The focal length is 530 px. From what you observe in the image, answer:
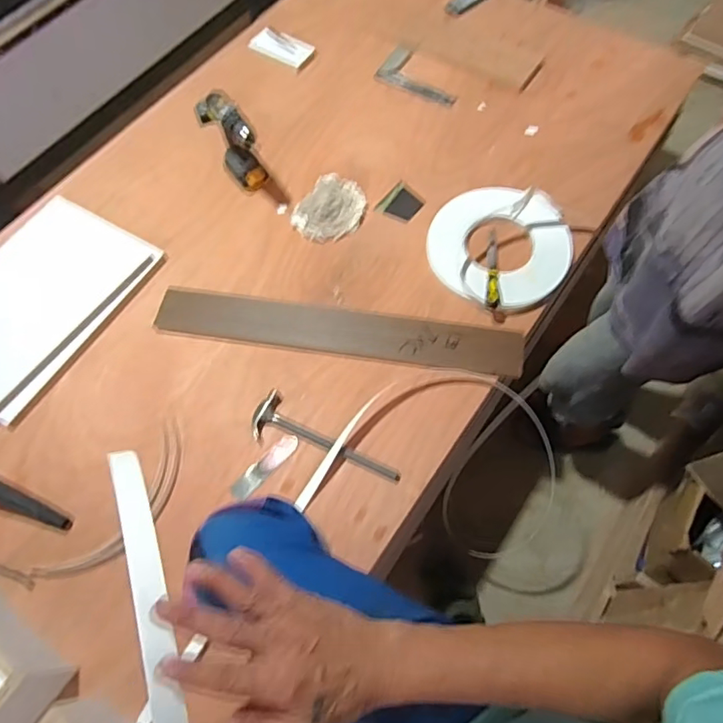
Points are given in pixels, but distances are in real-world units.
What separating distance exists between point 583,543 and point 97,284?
1.32m

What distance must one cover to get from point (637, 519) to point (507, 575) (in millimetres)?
343

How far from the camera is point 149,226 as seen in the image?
132.6cm

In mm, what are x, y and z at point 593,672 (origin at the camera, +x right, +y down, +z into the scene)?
(170, 227, 380)

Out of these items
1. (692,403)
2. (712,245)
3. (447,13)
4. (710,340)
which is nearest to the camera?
(712,245)

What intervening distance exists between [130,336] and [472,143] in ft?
3.21

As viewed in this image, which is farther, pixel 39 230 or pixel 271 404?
pixel 39 230

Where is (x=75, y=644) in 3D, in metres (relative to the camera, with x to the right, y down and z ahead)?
(-0.526, 0.523, 1.017)

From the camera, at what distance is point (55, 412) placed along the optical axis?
1.16 metres

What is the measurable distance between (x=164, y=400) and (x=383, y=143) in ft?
2.79

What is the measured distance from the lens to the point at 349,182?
1.33 meters

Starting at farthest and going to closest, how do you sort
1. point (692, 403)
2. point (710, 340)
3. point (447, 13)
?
point (447, 13)
point (692, 403)
point (710, 340)

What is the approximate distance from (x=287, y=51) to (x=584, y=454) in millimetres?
1415

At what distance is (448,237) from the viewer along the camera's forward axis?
122.7cm

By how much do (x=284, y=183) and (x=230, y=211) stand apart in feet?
0.49

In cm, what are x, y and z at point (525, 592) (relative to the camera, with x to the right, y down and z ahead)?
(41.0, 57.6, 130.6)

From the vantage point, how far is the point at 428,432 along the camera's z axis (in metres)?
1.06

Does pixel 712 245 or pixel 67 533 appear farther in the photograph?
pixel 67 533

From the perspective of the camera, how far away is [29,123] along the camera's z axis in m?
1.70

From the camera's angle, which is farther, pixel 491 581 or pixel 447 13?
pixel 447 13

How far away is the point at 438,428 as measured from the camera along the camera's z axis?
1061 mm

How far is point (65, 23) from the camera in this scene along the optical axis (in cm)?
162.1

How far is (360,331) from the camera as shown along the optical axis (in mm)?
1151
